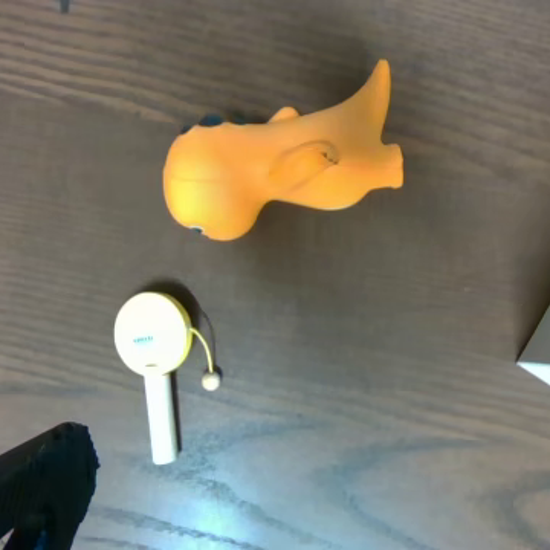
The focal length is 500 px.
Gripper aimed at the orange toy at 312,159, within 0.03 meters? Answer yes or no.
Yes.
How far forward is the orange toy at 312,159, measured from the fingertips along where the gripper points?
0.19 meters.
